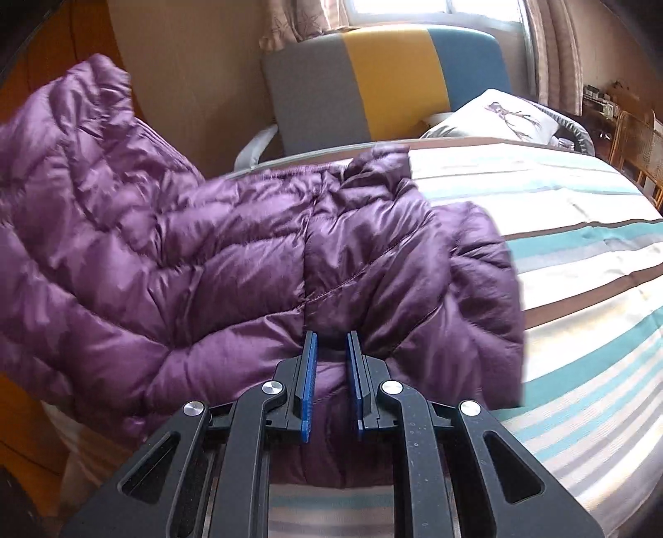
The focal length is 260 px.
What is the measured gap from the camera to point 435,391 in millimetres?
92

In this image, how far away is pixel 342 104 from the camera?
85.7cm

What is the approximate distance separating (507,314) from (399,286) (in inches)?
2.21

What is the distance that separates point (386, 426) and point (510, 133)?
76.1cm

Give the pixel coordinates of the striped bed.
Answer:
[580, 248]

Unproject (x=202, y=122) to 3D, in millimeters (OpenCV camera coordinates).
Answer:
(-769, -891, 1157)

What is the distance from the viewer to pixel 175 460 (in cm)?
4.1

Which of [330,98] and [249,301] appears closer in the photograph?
[249,301]

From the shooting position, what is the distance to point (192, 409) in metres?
0.061

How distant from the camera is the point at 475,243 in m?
0.121

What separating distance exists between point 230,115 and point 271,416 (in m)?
1.523

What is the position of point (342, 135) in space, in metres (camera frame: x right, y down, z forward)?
(0.041, -0.565, 0.933)

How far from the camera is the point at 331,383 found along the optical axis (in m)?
0.105

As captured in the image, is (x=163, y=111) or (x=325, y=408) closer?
(x=325, y=408)

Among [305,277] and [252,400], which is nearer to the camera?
[252,400]

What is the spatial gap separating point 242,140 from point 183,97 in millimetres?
495

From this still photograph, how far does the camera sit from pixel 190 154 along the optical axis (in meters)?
1.297

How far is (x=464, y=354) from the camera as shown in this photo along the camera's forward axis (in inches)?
3.73
